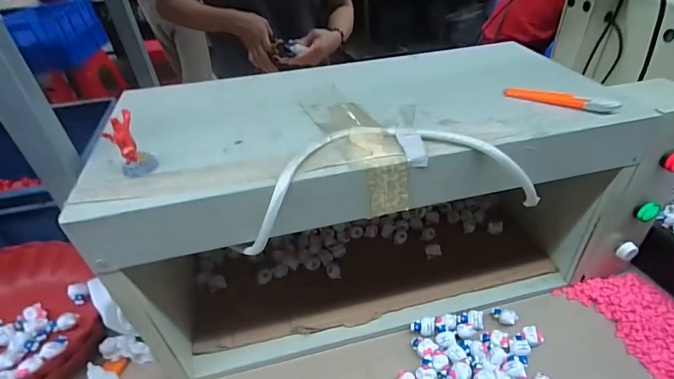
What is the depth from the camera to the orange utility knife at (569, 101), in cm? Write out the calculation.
Opposite edges: (505, 90), (619, 109)
Real size across the line of sight ≈ 13.1 cm
Size in the image = √((619 − 505)² + (109 − 90)²) = 116 px
Focal length ≈ 390 px
Depth = focal length × real size ÷ size in the image = 390 × 13.1 ÷ 116 = 44.0 cm
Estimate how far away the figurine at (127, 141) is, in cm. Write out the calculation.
Opposite edges: (111, 116), (145, 175)
Real size across the line of sight ≈ 6.3 cm
Size in the image = √((145 − 111)² + (175 − 116)²) = 68 px
Depth = focal length × real size ÷ size in the image = 390 × 6.3 ÷ 68 = 36.1 cm
